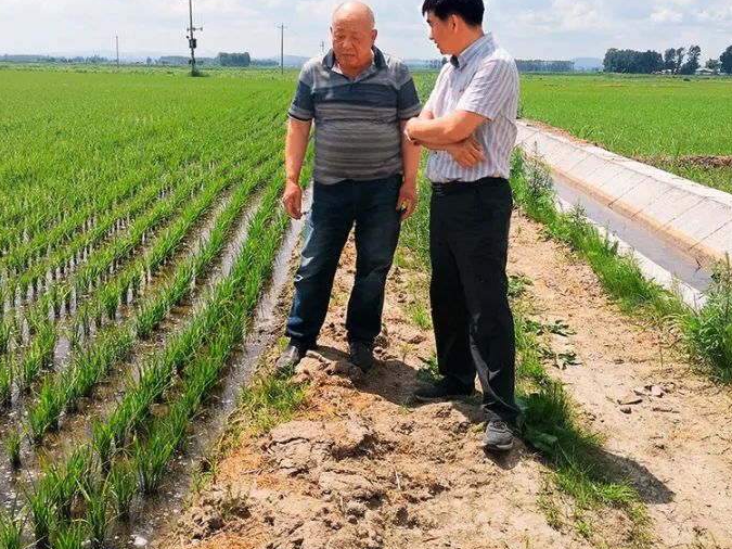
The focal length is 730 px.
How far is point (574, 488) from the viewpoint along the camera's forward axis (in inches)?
112

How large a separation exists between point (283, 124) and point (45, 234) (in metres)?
13.7

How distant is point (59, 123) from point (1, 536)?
1601cm

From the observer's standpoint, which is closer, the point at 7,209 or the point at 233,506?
the point at 233,506

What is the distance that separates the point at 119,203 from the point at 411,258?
362 cm

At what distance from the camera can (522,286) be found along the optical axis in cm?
573

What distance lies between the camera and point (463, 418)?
3.36 metres

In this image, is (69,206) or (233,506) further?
(69,206)

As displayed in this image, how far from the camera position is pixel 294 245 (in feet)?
24.2

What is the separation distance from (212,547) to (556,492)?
1292 millimetres

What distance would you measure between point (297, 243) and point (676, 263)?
368 cm

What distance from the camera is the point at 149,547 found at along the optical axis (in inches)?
102

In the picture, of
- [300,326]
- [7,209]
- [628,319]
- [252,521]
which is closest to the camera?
[252,521]

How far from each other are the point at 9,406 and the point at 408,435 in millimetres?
1918

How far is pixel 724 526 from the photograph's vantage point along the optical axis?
2.70m

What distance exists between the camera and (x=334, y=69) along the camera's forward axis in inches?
136

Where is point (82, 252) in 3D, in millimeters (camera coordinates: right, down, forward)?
(-2457, -196, 6241)

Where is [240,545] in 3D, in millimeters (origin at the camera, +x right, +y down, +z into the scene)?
(-415, 882, 2453)

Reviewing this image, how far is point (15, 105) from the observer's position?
21746 millimetres

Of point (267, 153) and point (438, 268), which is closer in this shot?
point (438, 268)

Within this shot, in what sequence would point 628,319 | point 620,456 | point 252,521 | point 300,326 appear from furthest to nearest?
1. point 628,319
2. point 300,326
3. point 620,456
4. point 252,521

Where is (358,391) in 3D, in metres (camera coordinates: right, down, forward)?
(-0.04, 0.58, 3.73)

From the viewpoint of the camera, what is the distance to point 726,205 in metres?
7.30
